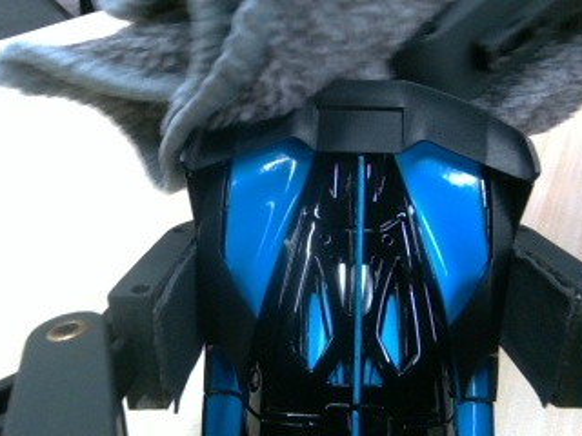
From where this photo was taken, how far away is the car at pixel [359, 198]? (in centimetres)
Roughly 7.8 cm.

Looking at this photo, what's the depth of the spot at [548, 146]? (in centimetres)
Roughly 32.9 cm.

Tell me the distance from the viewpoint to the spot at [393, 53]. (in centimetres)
Roughly 8.6 cm.

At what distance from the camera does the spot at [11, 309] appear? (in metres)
Roughly 0.196 m.

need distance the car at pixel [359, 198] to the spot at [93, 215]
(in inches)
Roughly 8.2 in.

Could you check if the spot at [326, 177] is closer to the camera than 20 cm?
Yep.

